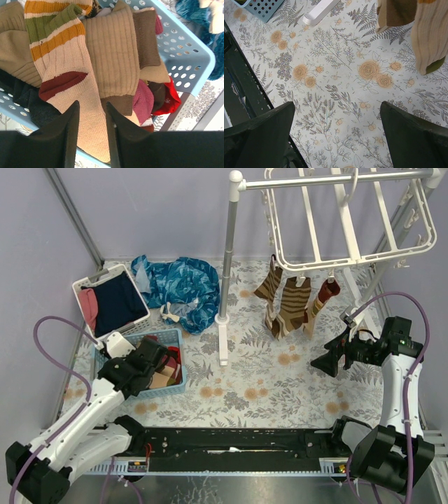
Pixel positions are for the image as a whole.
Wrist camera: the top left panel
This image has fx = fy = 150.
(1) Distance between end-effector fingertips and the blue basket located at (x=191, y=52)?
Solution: 174 millimeters
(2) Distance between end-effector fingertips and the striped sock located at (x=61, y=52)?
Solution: 73 millimeters
